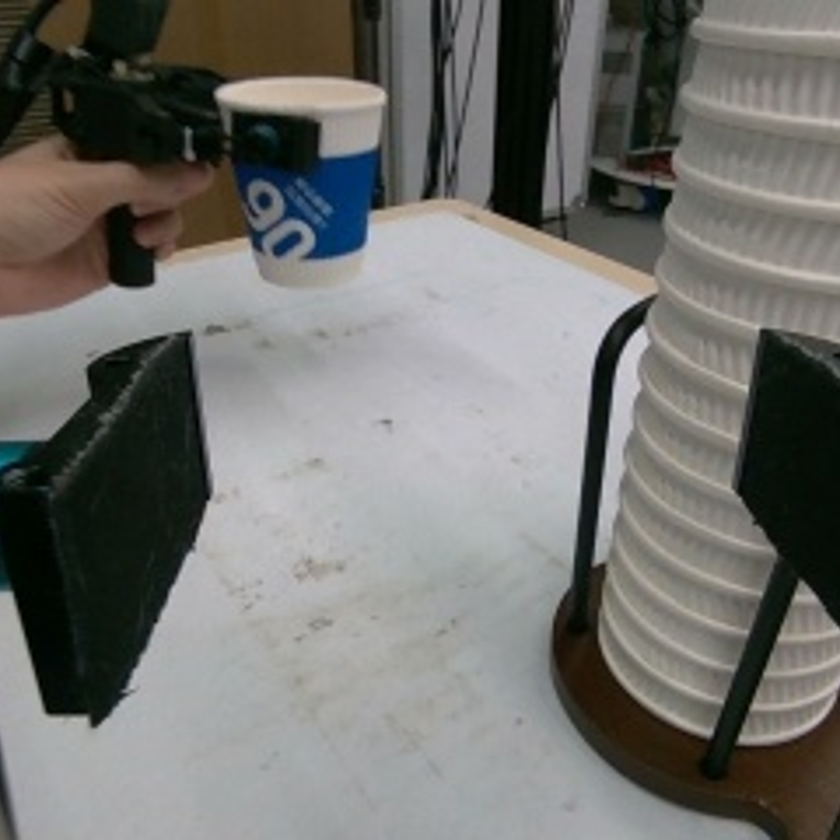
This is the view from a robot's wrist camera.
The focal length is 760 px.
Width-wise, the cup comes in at 6 cm.
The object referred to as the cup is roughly 10 cm long.
